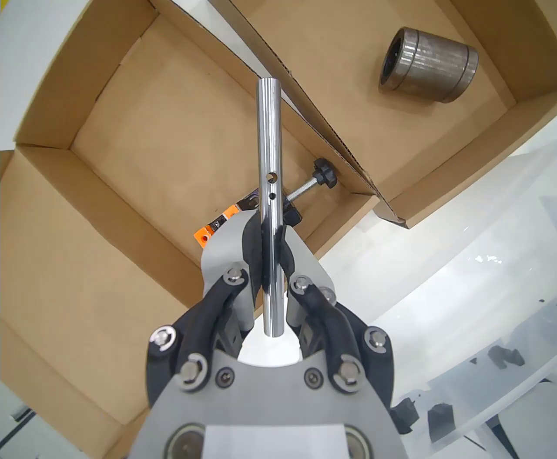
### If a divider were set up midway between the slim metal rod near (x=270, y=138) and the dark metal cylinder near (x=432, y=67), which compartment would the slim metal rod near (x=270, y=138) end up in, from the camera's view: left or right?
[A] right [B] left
B

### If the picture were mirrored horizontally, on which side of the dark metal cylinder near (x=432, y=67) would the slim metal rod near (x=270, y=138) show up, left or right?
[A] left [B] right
B

